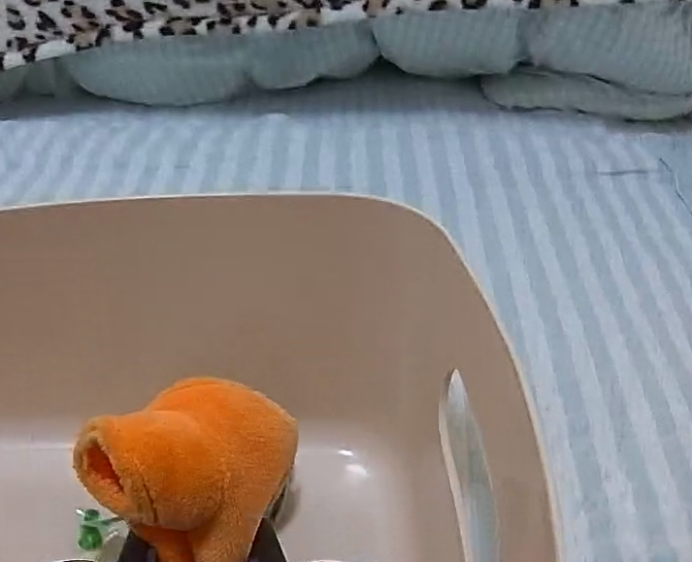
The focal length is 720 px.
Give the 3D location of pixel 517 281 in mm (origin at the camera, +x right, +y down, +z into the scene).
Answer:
(102, -1, 422)

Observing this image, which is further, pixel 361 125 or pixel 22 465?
pixel 361 125

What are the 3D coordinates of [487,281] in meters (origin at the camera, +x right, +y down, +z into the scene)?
(0.084, -0.001, 0.421)

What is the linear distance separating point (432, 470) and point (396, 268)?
7.3 centimetres

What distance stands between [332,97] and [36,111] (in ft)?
0.928

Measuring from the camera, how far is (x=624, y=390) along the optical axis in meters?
0.346

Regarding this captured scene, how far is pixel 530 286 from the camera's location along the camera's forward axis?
418mm

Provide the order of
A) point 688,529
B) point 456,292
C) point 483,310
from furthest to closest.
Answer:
point 688,529
point 456,292
point 483,310

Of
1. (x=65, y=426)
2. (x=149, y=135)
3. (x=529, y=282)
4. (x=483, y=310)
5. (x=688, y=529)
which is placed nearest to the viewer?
(x=483, y=310)

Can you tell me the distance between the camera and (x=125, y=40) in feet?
1.962

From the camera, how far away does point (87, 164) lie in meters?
0.543

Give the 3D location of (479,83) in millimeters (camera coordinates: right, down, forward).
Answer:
(142, -203, 722)

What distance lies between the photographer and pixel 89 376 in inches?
11.50

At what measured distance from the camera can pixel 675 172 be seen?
0.569m

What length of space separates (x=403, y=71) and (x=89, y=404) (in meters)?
0.546

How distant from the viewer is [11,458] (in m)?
0.292

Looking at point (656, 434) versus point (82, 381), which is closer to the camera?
point (82, 381)

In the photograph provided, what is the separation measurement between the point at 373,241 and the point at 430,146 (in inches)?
12.70

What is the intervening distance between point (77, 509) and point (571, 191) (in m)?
0.410

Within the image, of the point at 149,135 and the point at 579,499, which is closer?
the point at 579,499

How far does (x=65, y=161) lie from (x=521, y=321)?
1.237 ft

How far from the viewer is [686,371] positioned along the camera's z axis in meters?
0.364

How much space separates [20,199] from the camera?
50.1cm
